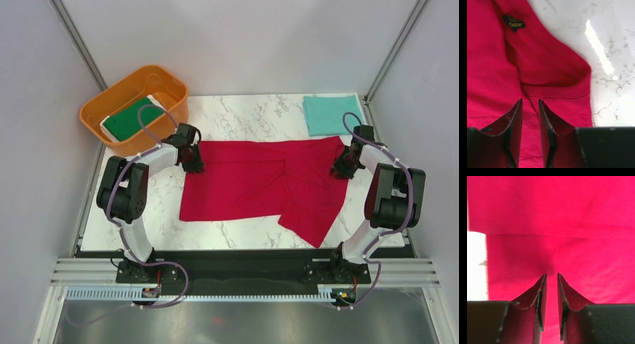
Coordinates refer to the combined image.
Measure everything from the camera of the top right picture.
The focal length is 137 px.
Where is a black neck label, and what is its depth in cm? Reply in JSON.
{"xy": [514, 23], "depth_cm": 11.9}
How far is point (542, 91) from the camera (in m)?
0.152
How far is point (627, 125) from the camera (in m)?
0.158
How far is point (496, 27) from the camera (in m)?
0.121
